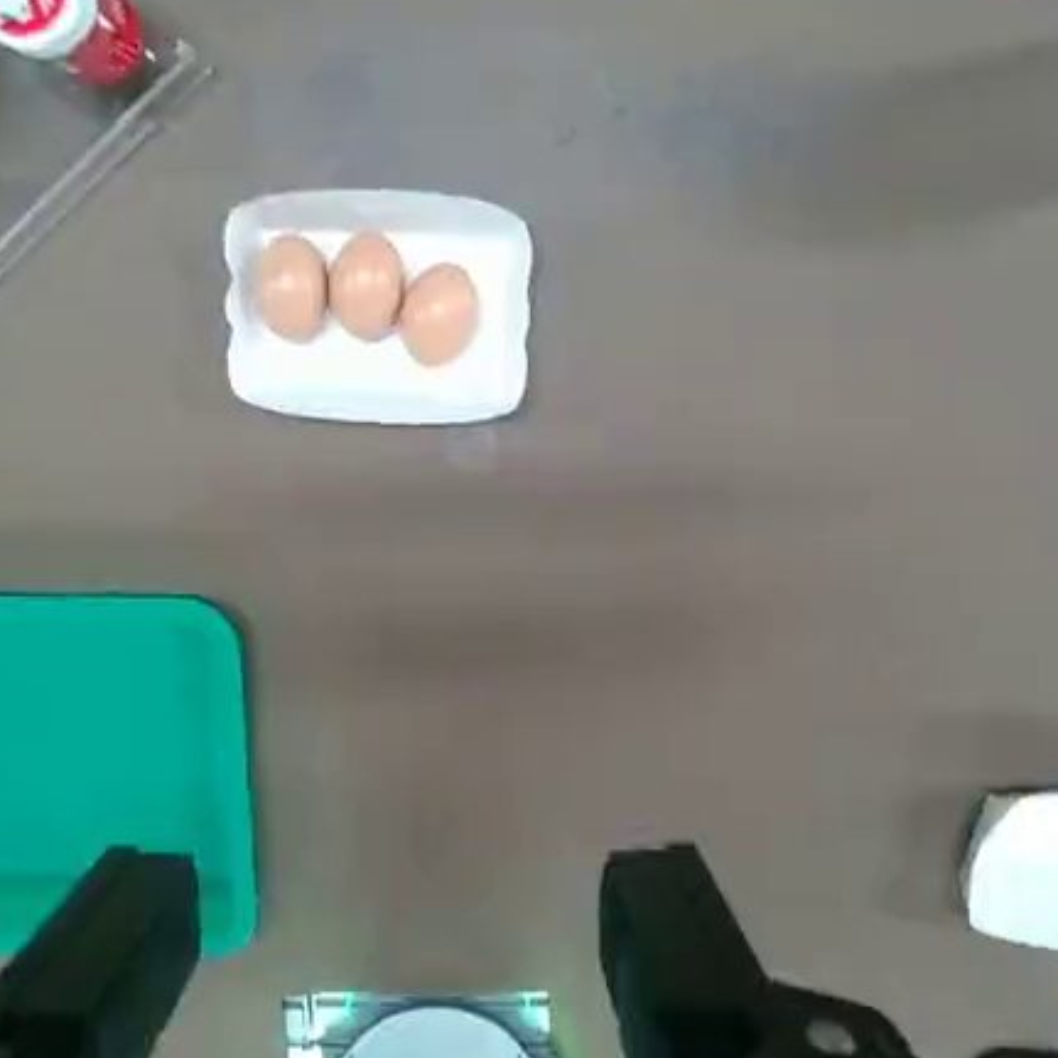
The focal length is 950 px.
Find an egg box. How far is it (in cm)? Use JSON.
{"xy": [337, 376], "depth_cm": 56.8}
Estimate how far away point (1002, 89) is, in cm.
52.8
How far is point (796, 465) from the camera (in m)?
0.590
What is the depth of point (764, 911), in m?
0.685
